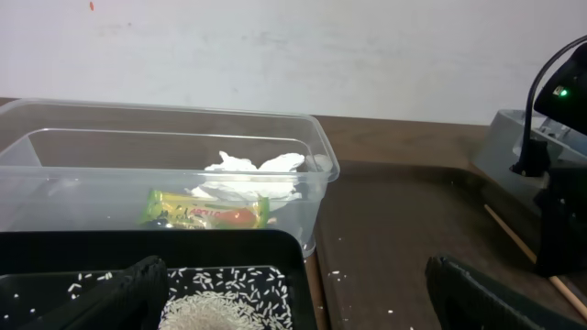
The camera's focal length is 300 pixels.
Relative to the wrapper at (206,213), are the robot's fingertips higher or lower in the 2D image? The robot's fingertips are lower in the 2D image.
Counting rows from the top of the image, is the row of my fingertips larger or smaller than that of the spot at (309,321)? The row number is smaller for the fingertips.
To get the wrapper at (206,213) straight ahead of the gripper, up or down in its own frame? Go down.
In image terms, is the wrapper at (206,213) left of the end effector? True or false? true
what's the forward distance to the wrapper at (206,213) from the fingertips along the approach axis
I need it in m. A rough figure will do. 0.15 m more.
